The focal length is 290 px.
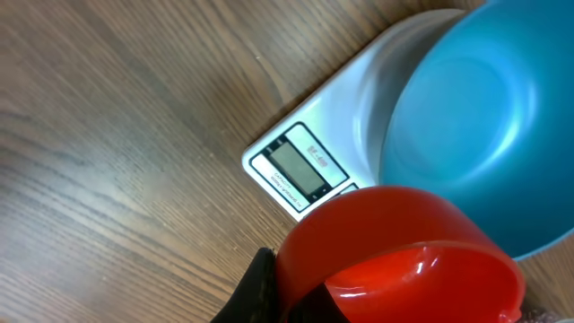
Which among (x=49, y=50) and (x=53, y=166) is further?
(x=53, y=166)

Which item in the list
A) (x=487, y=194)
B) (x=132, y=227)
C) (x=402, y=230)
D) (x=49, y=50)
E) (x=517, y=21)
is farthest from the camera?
(x=132, y=227)

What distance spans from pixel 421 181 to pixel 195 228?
0.671ft

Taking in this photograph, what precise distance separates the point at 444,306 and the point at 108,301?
313 millimetres

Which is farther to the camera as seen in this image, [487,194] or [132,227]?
[132,227]

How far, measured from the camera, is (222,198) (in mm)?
266

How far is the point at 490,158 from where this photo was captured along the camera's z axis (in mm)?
239

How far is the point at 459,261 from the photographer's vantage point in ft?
0.32

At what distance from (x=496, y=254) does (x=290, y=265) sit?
4.9 centimetres

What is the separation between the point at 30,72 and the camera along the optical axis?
0.683 feet

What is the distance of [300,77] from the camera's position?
0.24 meters

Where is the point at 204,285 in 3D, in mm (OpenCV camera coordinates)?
(-85, 127, 298)

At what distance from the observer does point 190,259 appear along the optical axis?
11.20 inches

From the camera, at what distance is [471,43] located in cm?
19.7

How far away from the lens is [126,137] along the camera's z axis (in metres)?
0.23

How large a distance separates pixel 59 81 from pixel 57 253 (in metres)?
0.16

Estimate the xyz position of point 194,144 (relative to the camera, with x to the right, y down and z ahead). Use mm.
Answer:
(-79, -15, 244)

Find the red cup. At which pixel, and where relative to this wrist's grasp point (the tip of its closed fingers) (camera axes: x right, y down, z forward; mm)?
(404,260), offset (43, 2, 9)
